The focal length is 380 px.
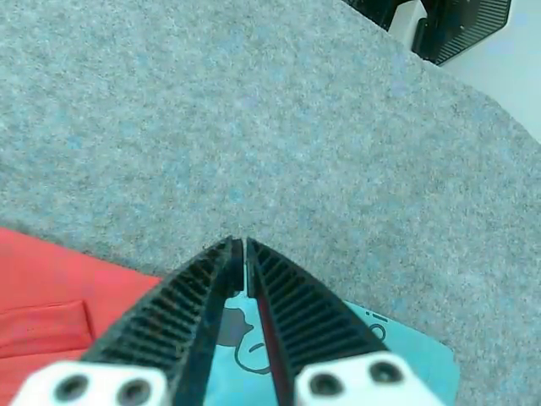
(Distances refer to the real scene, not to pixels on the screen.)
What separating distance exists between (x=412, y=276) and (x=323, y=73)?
16.3cm

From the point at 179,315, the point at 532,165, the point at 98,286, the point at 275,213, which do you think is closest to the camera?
the point at 179,315

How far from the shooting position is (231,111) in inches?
10.09

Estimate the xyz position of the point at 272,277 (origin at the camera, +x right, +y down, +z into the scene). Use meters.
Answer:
(0.002, 0.024, 0.115)

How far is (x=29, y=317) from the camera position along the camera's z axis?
0.659ft

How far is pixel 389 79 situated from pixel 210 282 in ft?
0.830

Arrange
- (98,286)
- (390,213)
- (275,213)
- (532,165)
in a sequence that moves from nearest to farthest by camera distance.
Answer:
(98,286), (275,213), (390,213), (532,165)

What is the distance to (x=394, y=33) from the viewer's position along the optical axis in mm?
1186

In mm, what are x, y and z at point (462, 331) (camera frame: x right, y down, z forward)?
(148, 100, 290)

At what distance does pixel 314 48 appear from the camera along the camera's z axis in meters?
0.285

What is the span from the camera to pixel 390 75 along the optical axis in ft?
1.001

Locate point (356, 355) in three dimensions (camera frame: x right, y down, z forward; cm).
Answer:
(1.9, 3.4, 8.2)

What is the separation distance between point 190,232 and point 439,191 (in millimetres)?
197

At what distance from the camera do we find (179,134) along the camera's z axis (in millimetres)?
242

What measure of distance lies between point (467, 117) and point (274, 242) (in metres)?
0.204

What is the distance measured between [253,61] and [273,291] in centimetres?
20.0

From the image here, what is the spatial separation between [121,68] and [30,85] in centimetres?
5.1

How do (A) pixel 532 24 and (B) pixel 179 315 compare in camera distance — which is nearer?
(B) pixel 179 315

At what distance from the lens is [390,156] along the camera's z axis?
0.964ft

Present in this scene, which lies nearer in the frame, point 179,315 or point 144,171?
point 179,315

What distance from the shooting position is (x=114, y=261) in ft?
0.717

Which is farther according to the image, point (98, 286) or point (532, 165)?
point (532, 165)

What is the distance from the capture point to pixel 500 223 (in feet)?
1.049
